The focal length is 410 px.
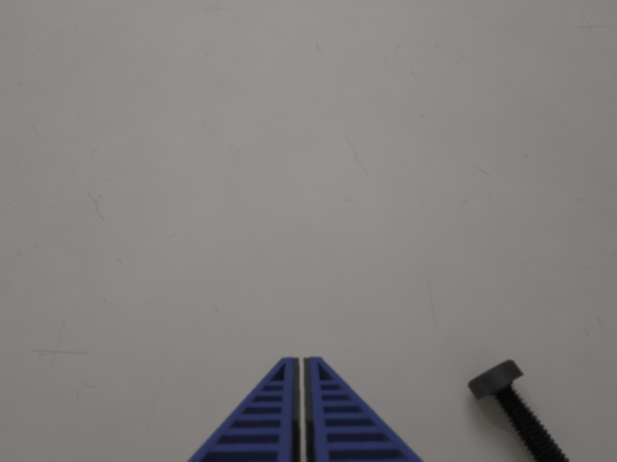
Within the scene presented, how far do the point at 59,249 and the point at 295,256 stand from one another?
0.303ft

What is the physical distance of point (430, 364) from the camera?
13.3 cm

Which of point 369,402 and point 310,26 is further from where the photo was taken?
point 310,26

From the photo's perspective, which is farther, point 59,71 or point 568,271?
point 59,71

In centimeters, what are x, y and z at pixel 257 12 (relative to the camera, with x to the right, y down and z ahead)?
(-3.0, -12.8, 24.0)

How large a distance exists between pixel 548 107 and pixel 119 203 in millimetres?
195

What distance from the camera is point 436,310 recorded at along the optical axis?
0.466ft

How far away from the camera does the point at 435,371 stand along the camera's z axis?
132mm

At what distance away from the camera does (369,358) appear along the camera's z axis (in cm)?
13.4

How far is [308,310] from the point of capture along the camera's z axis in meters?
0.143

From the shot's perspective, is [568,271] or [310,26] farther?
[310,26]

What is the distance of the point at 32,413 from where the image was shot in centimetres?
12.7

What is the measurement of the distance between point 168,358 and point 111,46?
0.183m

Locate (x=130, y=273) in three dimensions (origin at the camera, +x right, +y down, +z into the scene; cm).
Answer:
(-6.6, 1.6, 15.2)

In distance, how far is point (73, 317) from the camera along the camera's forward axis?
0.143 meters

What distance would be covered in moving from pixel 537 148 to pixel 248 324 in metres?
0.141

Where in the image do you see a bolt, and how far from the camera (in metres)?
(516, 409), 0.116 metres

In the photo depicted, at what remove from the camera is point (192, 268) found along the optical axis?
0.153 m
